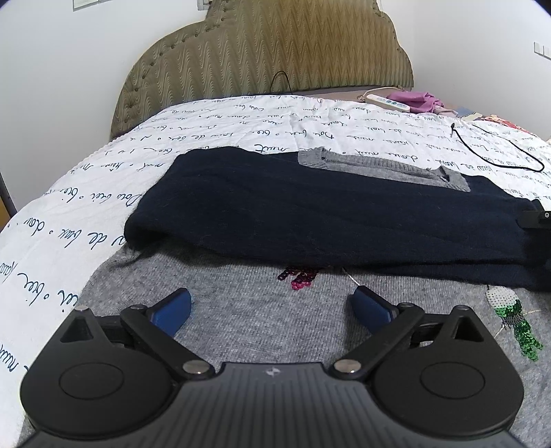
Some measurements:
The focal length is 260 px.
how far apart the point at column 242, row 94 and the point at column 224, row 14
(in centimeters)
33.3 centimeters
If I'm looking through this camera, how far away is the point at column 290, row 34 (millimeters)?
856 millimeters
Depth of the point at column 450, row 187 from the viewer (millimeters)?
236 millimeters
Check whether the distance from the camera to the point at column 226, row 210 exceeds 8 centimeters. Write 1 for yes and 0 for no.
1
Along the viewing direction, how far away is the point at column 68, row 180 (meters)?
0.266 meters
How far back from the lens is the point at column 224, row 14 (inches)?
26.2 inches
